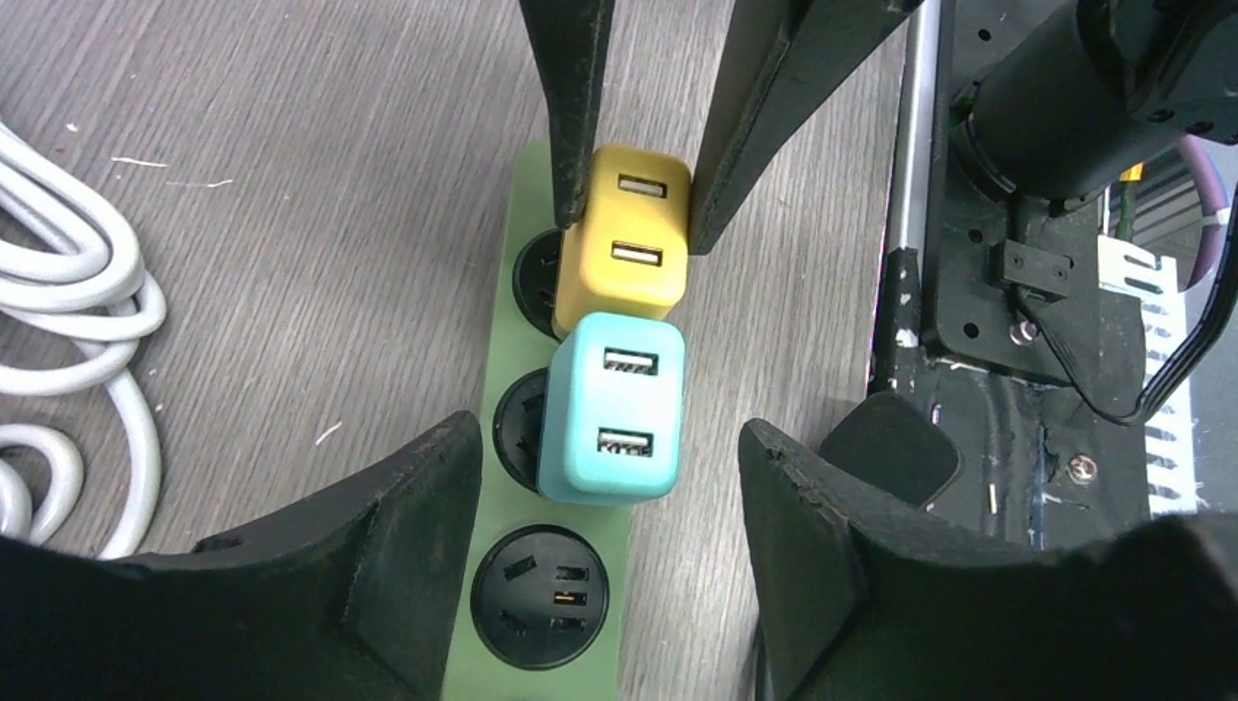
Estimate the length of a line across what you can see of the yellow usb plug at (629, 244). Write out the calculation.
Physical size: about 3.0 cm
Edge pixels: (563, 239), (687, 250)
Size in the image = sqrt((687 - 563)^2 + (250 - 239)^2) = 124 px
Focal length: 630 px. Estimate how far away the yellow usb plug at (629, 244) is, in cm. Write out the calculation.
Distance from the camera = focal length * physical size / size in the image = 630 * 3.0 / 124 = 15.2 cm
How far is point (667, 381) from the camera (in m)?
0.14
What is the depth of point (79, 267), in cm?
16.7
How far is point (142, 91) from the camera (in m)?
0.22
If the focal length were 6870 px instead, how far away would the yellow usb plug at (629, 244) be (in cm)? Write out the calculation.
Distance from the camera = focal length * physical size / size in the image = 6870 * 3.0 / 124 = 166.2 cm
